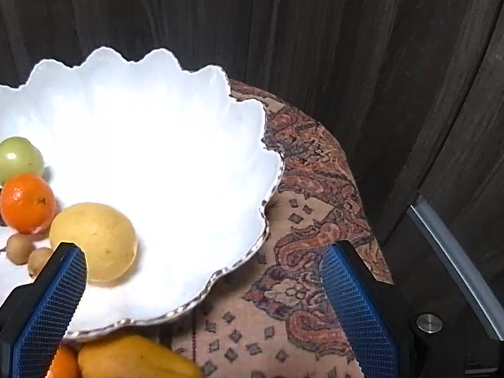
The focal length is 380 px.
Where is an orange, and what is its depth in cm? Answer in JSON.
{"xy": [26, 196], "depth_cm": 25.8}
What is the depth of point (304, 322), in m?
0.237
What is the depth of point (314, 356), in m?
0.217
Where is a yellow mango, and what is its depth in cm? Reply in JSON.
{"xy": [135, 374], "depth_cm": 18.4}
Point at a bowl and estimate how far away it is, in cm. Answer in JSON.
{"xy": [152, 138], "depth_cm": 35.8}
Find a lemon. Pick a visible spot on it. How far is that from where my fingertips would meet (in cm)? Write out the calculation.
Where the fingertips would meet: at (207, 249), depth ≈ 12.9 cm
Lemon: at (104, 232), depth ≈ 23.0 cm
Forward = object depth - fingertip depth = 23.0 - 12.9 = 10.1 cm
Right of the fingertips ≈ -6.4 cm
Down from the fingertips ≈ 1.9 cm
Total distance = sqrt(forward^2 + right^2 + down^2) = sqrt(10.1^2 + (-6.4)^2 + 1.9^2) = 12.1 cm
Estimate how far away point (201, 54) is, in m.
0.637
